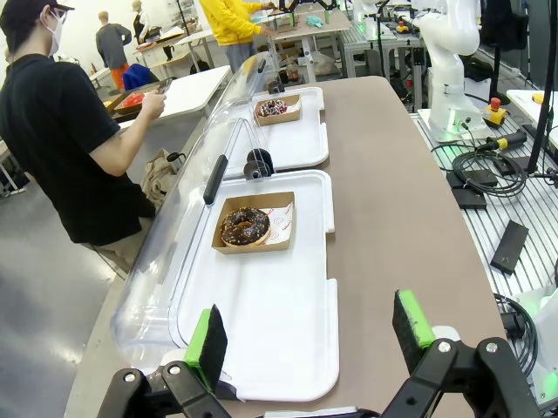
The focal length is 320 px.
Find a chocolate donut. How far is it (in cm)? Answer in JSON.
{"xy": [245, 228], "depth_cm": 56.5}
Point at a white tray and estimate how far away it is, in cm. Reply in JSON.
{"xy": [275, 298], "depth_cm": 47.7}
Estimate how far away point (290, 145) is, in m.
0.784
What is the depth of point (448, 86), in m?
0.836
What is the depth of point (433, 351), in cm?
8.4
